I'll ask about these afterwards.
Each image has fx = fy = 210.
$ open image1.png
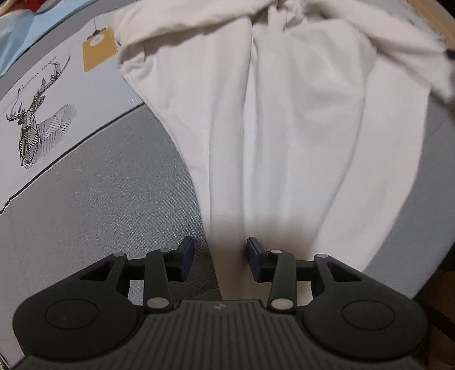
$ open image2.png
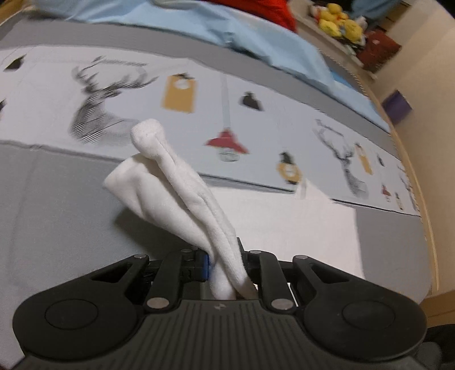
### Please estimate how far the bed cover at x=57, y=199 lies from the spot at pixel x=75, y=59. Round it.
That's roughly 14 in.

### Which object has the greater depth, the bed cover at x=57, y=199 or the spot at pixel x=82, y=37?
The spot at pixel x=82, y=37 is farther.

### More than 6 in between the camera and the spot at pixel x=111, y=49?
yep

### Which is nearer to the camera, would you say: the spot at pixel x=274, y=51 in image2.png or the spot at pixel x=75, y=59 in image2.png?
Closer: the spot at pixel x=75, y=59 in image2.png

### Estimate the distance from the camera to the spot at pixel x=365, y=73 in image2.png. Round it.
That's 46 in.

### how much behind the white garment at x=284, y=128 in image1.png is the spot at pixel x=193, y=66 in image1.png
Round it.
I'd say 1 in.

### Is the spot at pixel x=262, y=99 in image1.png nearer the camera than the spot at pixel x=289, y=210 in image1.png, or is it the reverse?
Should be the spot at pixel x=289, y=210 in image1.png.

